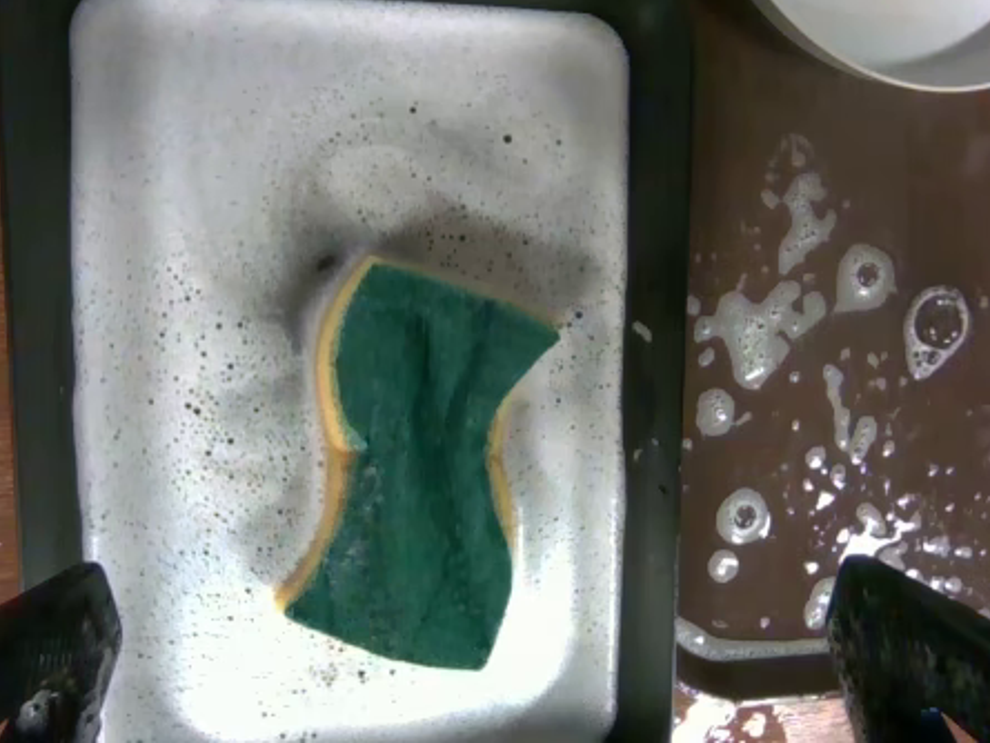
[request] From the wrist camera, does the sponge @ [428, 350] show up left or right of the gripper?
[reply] left
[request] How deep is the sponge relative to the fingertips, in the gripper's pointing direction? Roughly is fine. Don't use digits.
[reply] twelve centimetres
